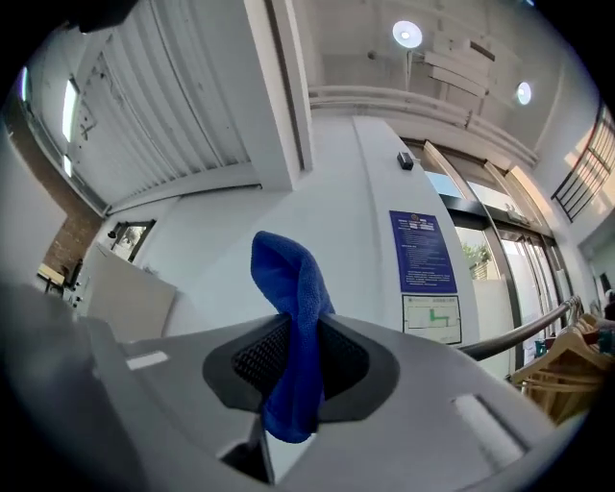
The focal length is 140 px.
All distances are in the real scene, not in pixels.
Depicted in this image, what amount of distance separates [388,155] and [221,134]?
1.445 metres

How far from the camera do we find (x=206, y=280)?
27.38 inches

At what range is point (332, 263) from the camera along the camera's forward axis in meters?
0.662

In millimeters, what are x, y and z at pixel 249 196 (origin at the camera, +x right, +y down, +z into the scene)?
(-432, -358, 1017)

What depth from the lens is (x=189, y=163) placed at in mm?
1147

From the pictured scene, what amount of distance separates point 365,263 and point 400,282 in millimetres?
173

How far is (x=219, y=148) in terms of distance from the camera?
1020mm

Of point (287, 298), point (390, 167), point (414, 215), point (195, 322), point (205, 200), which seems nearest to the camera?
point (287, 298)

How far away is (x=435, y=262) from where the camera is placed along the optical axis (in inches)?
21.85

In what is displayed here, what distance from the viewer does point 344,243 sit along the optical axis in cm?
70.7

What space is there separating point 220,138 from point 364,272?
143.2 centimetres

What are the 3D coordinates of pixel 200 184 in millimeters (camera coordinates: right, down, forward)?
(-990, -560, 1115)

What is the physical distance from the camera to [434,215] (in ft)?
2.275

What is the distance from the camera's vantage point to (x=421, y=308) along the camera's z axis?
47.2 cm

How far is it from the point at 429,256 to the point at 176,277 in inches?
56.50

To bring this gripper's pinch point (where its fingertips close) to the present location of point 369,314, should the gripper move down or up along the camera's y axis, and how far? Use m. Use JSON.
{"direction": "down", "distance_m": 0.231}

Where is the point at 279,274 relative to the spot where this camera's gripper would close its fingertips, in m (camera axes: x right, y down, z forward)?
(-0.016, -0.029, 0.008)

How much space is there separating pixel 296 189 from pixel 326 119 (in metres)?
1.965

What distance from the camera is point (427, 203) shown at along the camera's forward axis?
0.751 meters

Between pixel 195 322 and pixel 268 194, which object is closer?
pixel 195 322

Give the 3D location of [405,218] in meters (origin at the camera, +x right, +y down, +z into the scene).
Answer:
(0.541, -0.143, 0.710)

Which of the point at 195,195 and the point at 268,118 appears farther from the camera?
the point at 195,195

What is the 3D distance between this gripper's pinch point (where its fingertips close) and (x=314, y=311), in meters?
0.019

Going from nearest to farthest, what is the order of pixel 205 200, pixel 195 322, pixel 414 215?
pixel 195 322
pixel 414 215
pixel 205 200

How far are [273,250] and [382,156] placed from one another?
4.727ft

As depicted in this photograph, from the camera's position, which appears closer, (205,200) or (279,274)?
(279,274)

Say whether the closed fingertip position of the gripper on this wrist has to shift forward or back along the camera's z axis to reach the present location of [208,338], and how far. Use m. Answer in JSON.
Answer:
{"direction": "back", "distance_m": 0.050}
